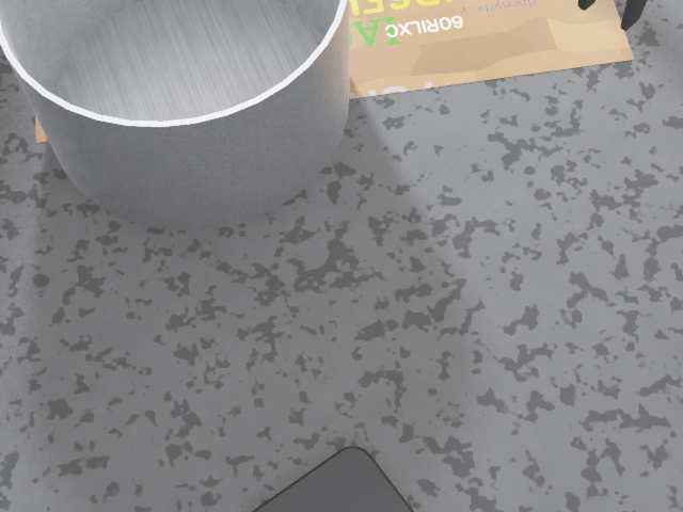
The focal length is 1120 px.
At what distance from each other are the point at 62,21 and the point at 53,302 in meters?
0.159

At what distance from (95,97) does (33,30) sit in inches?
2.03

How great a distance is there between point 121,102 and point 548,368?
0.885 ft

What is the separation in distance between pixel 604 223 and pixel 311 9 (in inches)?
7.90

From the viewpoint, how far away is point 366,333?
21.49 inches

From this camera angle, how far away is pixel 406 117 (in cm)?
60.7

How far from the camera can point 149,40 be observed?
0.633 metres

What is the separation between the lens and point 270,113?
51.0 cm

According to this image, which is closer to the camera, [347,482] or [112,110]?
[347,482]

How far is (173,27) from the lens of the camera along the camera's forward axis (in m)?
0.637

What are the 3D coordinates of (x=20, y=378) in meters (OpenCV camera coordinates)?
(-0.154, 0.059, 0.540)

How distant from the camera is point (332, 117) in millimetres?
568

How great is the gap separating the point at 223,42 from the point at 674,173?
25.7 cm

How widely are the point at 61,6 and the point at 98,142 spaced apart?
0.127 meters

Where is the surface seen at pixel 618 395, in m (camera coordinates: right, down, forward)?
(0.130, 0.065, 0.527)

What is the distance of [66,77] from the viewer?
622 mm

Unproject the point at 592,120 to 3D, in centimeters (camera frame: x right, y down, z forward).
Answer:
(13.5, -7.3, 60.3)

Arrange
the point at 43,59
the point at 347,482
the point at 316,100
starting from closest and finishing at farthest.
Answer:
the point at 347,482 < the point at 316,100 < the point at 43,59

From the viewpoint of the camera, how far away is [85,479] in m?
0.514

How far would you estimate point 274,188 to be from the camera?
565 mm

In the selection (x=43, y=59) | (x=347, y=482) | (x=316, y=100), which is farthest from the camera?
(x=43, y=59)

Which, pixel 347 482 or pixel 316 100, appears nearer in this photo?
pixel 347 482
